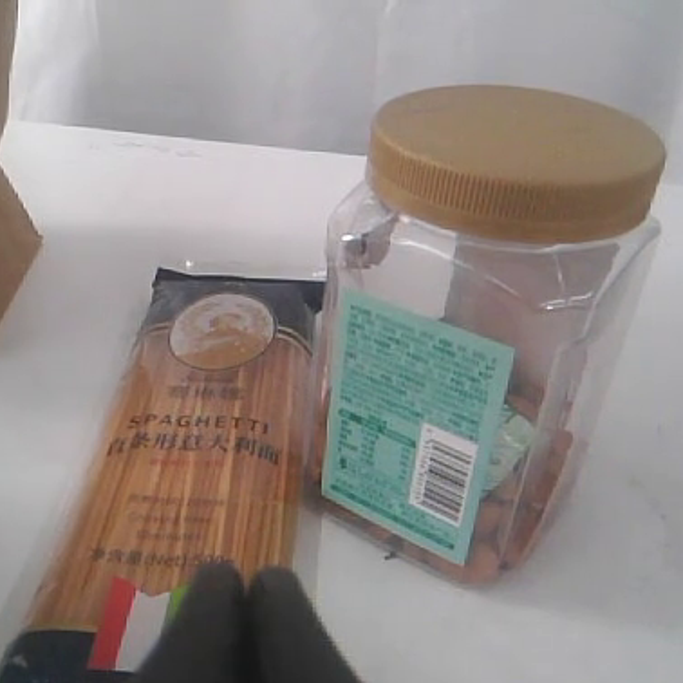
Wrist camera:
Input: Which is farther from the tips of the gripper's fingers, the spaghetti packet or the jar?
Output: The spaghetti packet.
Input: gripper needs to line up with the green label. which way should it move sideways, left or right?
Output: Right.
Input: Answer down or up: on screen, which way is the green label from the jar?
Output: Down.
